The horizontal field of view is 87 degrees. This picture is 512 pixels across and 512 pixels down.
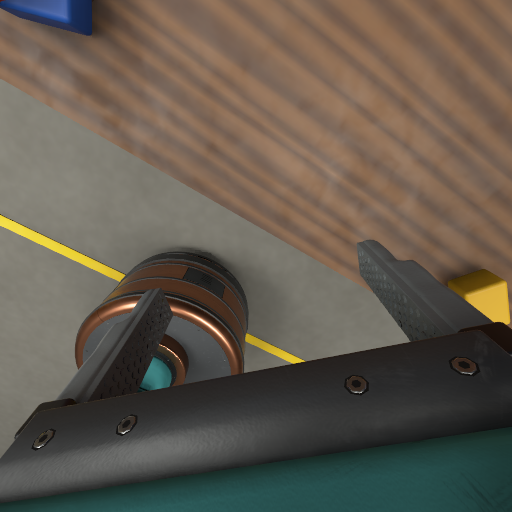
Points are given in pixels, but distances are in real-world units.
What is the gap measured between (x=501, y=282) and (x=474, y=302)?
31mm

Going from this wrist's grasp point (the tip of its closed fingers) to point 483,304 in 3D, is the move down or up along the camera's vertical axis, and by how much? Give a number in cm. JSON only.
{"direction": "down", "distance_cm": 3.7}

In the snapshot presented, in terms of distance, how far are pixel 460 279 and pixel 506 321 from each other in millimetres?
63

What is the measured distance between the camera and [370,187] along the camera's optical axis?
0.266 metres

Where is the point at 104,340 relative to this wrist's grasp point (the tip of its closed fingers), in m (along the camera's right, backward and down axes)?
(-0.068, 0.036, 0.023)

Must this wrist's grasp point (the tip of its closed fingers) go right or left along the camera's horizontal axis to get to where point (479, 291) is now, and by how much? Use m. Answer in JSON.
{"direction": "right", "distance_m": 0.229}

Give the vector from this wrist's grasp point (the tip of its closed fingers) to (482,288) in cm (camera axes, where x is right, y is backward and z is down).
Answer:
(23.2, -12.4, 2.0)

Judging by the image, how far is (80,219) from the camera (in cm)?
116.9

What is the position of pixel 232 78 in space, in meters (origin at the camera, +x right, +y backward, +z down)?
(-0.020, -0.230, -0.153)

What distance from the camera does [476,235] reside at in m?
0.284

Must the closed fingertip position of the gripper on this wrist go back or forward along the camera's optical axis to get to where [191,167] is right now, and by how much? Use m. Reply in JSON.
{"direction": "forward", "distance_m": 0.108}

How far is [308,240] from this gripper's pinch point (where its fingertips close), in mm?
151

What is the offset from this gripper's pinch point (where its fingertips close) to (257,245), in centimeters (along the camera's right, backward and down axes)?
(0.5, -105.4, -6.1)

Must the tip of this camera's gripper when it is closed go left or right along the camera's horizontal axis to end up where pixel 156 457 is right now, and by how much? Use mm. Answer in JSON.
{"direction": "left", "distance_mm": 21}

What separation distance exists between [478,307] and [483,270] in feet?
0.141

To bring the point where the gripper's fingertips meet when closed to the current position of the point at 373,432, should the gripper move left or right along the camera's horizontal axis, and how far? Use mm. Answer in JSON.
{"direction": "right", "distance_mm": 18}

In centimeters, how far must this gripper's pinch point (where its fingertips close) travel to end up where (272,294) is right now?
117.4

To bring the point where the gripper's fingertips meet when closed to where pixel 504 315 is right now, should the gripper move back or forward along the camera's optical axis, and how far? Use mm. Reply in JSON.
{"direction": "forward", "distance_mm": 135}

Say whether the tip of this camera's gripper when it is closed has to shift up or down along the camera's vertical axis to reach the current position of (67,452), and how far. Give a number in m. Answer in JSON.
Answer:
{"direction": "down", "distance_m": 0.028}

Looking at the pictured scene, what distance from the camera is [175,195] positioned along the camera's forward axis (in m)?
1.120
